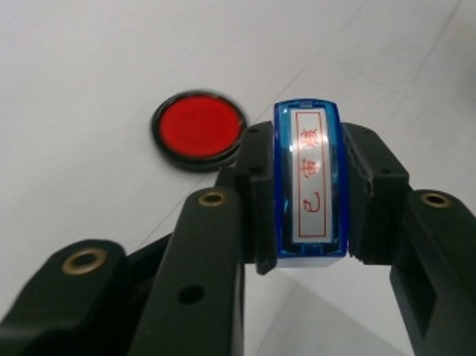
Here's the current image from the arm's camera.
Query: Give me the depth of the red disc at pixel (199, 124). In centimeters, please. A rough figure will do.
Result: 24
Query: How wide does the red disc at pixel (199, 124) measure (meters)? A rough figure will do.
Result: 0.06
